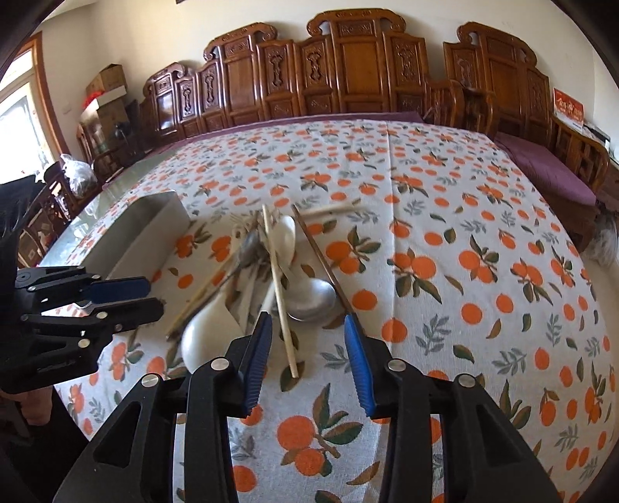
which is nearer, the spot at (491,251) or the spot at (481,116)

The spot at (491,251)

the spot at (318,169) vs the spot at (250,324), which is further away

The spot at (318,169)

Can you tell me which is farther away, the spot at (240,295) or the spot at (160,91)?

The spot at (160,91)

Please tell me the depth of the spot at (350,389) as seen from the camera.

Approx. 0.146 m

